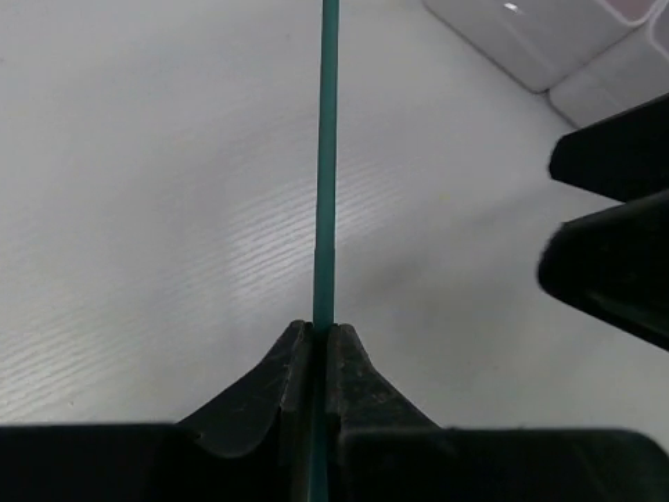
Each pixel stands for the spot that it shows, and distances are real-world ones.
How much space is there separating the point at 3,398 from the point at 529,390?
238mm

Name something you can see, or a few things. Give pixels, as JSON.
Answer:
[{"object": "thin teal utensil handle", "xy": [327, 142]}]

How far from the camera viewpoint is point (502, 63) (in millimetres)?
308

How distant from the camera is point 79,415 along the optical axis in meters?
0.21

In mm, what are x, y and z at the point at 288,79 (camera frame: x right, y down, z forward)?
(-22, -83, 268)

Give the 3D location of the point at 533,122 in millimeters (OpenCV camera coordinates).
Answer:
(115, -73, 312)

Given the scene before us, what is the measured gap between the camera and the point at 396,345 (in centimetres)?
25.7

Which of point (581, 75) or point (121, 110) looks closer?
point (121, 110)

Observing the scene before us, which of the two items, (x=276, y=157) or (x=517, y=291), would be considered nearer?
(x=276, y=157)

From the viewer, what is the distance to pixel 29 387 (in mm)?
206

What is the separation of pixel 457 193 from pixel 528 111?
73mm

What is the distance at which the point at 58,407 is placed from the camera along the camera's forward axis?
0.21m

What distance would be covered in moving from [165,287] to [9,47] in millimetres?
119

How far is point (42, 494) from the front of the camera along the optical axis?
31mm

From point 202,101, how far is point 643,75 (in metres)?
0.21

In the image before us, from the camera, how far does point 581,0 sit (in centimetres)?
25.2

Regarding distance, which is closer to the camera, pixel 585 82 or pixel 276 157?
pixel 276 157

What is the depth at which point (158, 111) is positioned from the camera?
245 millimetres
